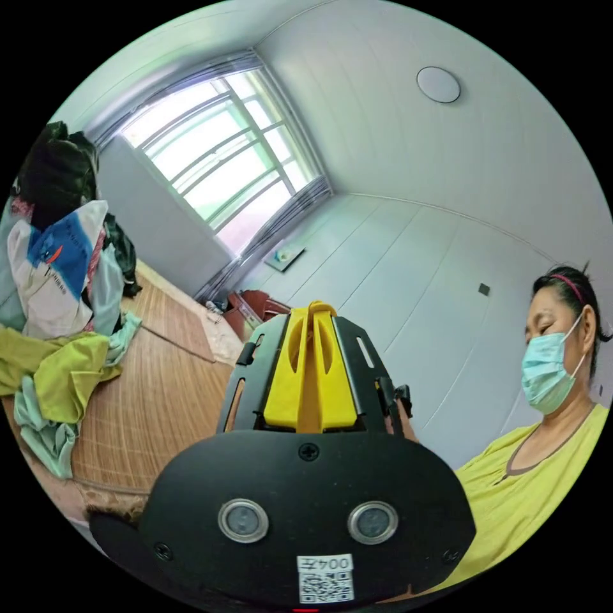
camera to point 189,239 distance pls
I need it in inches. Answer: 95.3
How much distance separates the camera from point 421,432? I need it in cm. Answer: 117.0
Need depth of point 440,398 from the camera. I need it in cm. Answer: 123.7
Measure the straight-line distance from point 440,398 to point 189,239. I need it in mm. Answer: 3890
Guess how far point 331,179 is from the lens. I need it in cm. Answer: 333.5
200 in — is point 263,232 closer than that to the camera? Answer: yes
